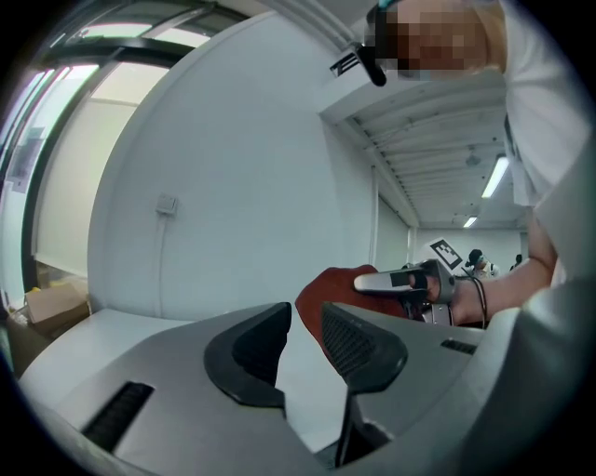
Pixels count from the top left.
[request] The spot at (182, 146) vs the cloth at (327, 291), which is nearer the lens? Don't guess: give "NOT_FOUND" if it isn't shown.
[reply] the cloth at (327, 291)
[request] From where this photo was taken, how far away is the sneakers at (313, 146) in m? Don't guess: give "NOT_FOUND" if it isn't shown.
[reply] NOT_FOUND
